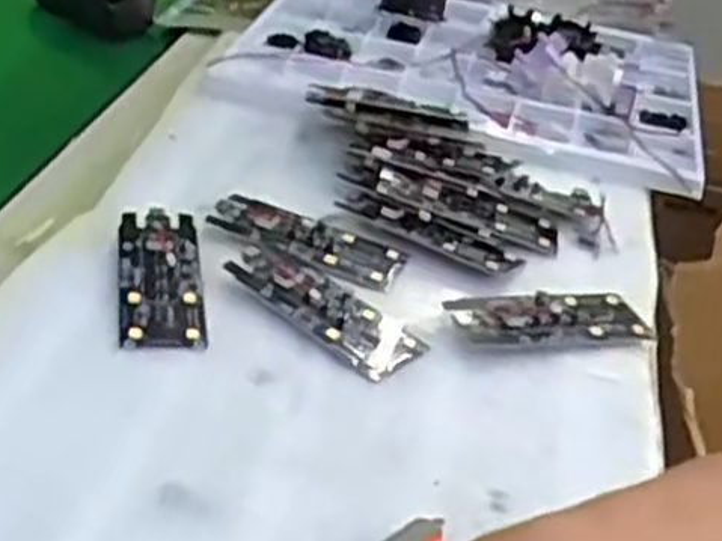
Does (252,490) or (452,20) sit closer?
(252,490)

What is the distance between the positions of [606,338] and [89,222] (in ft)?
0.86

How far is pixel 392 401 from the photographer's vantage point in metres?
0.45

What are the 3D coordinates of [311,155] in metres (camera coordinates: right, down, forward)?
(-0.030, -0.069, 0.646)

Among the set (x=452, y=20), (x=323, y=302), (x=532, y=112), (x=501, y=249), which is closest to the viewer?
(x=323, y=302)

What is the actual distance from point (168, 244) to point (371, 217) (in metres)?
0.12

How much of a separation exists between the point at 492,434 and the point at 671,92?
17.91 inches

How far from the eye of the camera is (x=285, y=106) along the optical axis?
695 mm

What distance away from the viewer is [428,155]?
0.63 meters

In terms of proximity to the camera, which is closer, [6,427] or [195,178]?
[6,427]

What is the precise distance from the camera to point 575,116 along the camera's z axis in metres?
0.74

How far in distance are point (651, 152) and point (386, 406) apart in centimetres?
34.0

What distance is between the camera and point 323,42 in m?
0.78

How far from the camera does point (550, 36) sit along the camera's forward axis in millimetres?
764

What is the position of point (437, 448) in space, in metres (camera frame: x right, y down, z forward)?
(0.031, 0.071, 0.427)

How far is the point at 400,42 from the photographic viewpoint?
2.634ft

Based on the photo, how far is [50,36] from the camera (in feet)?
2.87

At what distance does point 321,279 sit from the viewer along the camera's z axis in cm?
51.9

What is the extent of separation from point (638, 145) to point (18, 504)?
48.8cm

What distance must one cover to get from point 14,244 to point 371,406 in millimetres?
204

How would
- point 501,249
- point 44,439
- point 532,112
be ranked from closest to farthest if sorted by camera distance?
point 44,439 → point 501,249 → point 532,112

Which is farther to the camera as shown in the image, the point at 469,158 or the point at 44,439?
the point at 469,158

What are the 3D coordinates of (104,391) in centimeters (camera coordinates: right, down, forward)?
(-10.3, 4.9, 42.6)
